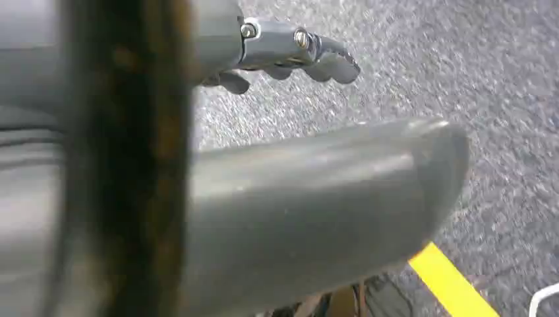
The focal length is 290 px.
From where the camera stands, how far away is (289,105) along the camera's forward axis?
42.3 cm
